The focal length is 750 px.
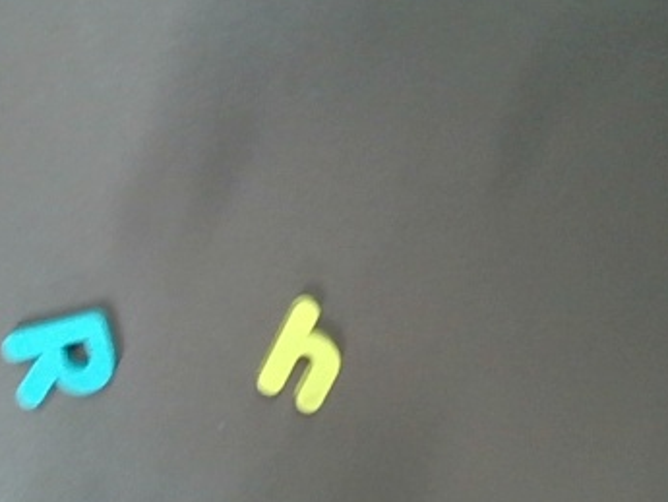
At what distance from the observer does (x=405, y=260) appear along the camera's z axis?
0.255 metres

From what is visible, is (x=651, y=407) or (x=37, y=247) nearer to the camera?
(x=37, y=247)

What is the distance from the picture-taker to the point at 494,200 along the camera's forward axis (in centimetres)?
25.8

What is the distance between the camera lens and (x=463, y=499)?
0.884 ft

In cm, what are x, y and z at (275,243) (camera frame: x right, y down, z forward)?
(-2.0, -0.2, 24.7)

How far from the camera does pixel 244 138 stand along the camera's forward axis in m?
0.241

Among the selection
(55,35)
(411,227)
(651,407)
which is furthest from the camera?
(651,407)

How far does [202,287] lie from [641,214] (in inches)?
5.88

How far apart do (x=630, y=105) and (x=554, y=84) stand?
1.05 inches

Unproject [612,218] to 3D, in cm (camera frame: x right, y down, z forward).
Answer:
(9.2, -1.1, 26.5)

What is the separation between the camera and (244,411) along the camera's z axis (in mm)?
253

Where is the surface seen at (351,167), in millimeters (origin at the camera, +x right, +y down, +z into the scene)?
(5, -27, 248)

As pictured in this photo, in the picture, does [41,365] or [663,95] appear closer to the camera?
[41,365]

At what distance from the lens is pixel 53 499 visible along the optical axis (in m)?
0.245

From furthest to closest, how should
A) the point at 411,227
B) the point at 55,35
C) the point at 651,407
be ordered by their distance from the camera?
the point at 651,407
the point at 411,227
the point at 55,35

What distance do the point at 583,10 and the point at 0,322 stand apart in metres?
0.215

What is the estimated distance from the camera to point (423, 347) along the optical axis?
0.260m

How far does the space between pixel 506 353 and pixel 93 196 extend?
149 millimetres

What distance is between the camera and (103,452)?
24.6cm

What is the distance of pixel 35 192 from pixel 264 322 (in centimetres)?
8.6

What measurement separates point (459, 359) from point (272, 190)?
86 mm

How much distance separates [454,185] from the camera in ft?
0.836

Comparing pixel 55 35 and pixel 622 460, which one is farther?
pixel 622 460
